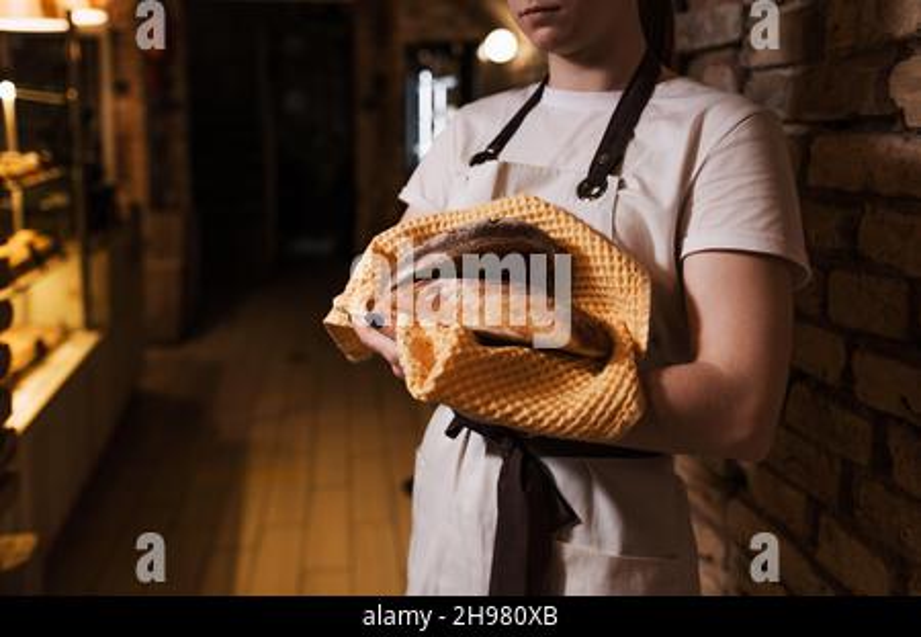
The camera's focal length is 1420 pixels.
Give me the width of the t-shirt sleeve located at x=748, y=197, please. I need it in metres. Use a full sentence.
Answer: From the image, the width of the t-shirt sleeve located at x=748, y=197 is estimated at 0.15 metres.
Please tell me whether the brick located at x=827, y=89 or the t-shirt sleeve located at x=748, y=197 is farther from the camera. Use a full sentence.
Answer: Depth comparison of the brick located at x=827, y=89 and the t-shirt sleeve located at x=748, y=197: the farther is the brick.
